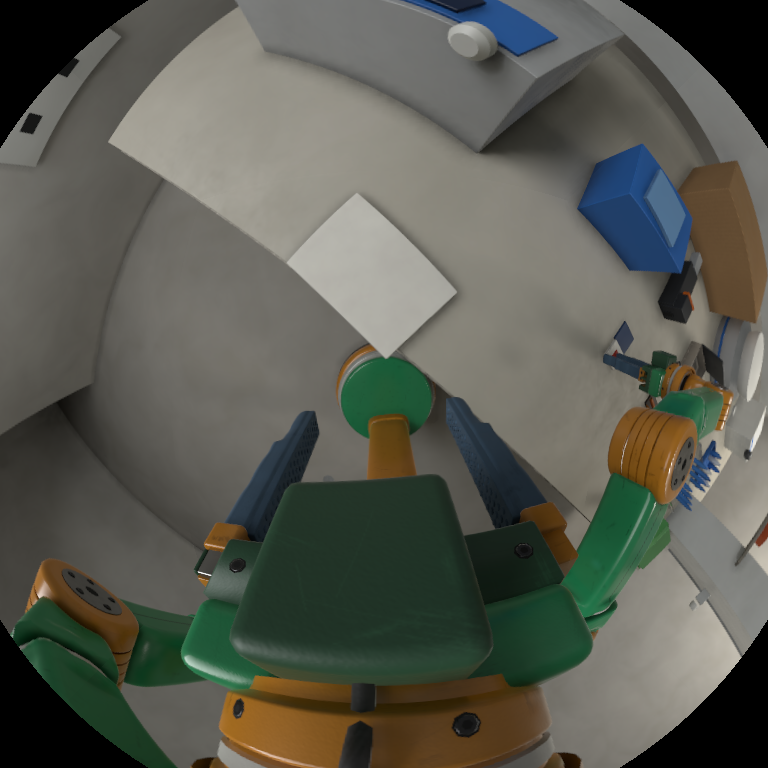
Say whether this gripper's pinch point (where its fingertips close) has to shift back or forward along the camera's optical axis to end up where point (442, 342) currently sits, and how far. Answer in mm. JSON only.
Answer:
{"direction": "forward", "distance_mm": 221}

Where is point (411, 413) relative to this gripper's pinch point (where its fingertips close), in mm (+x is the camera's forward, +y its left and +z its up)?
(873, -108, -93)

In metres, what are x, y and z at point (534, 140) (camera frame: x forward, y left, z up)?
(0.272, -0.252, 0.408)

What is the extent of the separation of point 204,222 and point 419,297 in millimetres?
1259

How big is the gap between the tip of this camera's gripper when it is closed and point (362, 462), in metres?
1.245

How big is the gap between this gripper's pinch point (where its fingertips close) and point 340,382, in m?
0.896

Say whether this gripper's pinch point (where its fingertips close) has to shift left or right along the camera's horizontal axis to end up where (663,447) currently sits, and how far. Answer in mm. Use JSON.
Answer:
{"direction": "right", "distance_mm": 202}

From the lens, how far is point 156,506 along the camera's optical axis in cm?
153.6

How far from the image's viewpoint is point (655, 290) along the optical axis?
348 mm

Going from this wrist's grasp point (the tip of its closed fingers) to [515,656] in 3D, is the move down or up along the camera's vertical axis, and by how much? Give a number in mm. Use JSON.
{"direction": "down", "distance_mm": 25}

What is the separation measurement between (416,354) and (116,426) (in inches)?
88.33

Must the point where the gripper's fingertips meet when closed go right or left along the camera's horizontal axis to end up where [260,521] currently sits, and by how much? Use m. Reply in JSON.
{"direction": "left", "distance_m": 0.040}

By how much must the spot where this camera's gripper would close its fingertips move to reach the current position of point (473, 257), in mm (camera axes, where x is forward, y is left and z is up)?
(180, -131, 203)

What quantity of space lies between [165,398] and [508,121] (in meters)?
1.816

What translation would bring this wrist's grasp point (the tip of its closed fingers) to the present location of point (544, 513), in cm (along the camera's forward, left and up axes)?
(-10.2, -5.0, -1.9)

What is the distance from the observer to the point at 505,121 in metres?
0.206

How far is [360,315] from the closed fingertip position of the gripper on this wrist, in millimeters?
229

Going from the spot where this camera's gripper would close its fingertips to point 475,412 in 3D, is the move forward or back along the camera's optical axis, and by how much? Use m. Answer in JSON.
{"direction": "forward", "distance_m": 0.259}

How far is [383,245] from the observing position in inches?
13.08

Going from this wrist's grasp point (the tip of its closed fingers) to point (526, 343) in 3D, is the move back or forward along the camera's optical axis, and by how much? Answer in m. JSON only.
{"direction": "forward", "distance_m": 0.222}
